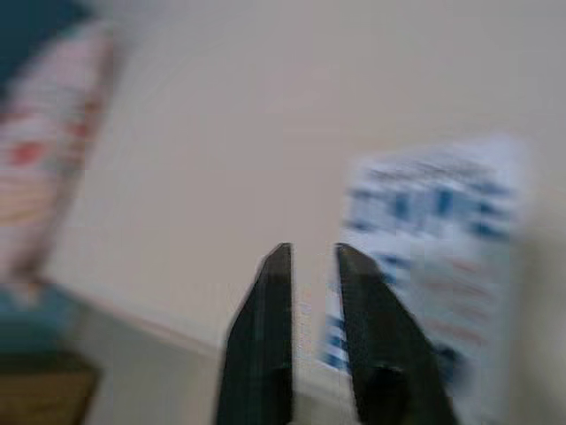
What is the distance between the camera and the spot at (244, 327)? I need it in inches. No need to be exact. 3 in
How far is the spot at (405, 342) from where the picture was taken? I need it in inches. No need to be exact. 3 in
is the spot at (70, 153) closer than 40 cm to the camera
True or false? False
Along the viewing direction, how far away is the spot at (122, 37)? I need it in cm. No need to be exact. 90 cm
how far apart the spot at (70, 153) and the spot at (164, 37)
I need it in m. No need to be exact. 0.34 m
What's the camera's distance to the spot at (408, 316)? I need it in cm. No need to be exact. 8 cm
